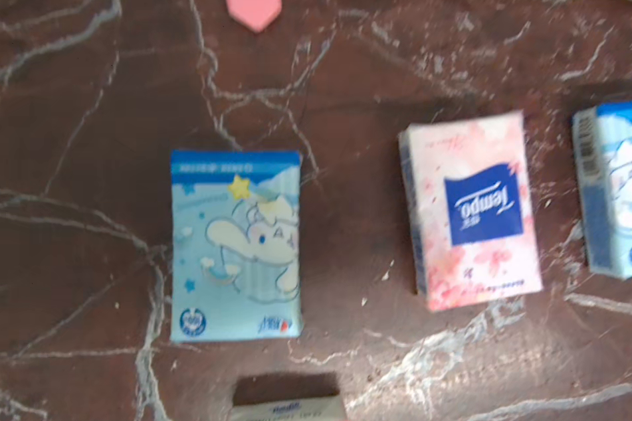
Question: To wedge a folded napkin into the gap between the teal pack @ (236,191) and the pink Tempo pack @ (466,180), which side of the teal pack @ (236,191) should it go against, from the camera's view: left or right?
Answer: Right.

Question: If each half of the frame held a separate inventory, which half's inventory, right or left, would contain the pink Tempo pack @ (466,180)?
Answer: Right.

